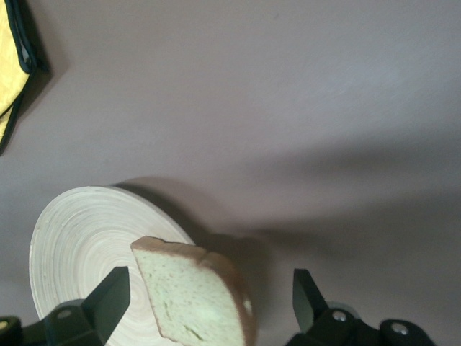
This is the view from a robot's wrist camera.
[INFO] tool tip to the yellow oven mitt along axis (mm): 198
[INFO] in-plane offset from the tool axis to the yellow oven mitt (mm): left 247, then up 176
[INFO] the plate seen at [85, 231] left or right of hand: left
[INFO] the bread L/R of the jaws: left
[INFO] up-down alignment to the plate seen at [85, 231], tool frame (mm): down 34
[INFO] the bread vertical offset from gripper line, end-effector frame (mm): down 65
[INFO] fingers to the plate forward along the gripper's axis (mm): 187
